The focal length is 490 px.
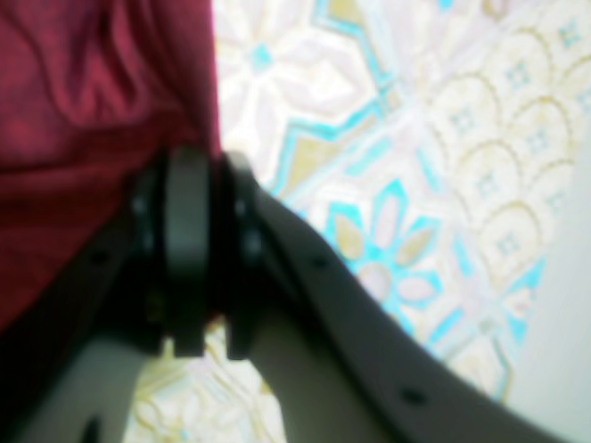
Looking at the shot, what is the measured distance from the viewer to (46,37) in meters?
0.103

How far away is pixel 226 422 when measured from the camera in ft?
0.544

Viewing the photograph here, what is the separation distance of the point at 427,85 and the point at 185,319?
127mm

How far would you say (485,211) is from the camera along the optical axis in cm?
20.7

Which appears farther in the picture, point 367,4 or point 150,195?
point 367,4

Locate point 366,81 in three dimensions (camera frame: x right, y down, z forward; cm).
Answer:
(2.2, -4.6, 16.8)

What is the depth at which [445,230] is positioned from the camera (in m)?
0.198

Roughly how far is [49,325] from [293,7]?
4.81 inches

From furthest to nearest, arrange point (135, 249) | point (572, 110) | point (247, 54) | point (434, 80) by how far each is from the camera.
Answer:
point (572, 110) → point (434, 80) → point (247, 54) → point (135, 249)

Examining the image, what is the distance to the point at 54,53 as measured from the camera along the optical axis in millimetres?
104

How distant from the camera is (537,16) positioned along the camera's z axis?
201 millimetres

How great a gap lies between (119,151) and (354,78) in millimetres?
85

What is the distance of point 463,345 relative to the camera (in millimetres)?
215

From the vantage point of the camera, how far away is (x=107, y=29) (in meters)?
0.109

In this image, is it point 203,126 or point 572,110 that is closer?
point 203,126

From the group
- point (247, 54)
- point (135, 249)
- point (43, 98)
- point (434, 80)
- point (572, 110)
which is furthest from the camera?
point (572, 110)

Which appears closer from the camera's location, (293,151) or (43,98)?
(43,98)

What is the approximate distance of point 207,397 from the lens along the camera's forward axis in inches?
6.30

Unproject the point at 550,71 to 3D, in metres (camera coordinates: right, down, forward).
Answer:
(0.096, -0.058, 0.210)

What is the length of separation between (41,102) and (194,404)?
0.106 m

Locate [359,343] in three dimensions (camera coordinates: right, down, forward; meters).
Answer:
(0.008, 0.016, 0.067)

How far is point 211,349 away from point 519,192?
139mm

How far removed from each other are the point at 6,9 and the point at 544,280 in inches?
8.93
